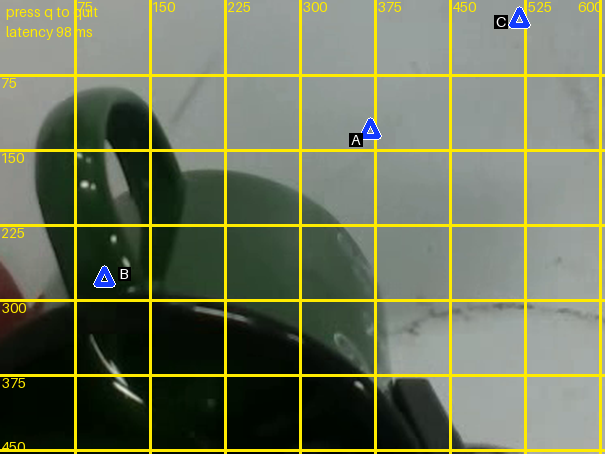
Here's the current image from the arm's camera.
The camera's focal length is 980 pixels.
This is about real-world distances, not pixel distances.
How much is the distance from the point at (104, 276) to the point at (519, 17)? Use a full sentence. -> The actual distance between the point at (104, 276) and the point at (519, 17) is close to 5.9 inches.
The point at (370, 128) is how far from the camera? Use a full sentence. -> The depth of the point at (370, 128) is 10.0 inches.
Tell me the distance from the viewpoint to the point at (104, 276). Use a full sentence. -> The point at (104, 276) is at a depth of 5.2 inches.
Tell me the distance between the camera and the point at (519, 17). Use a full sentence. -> The point at (519, 17) has a depth from the camera of 9.7 inches.
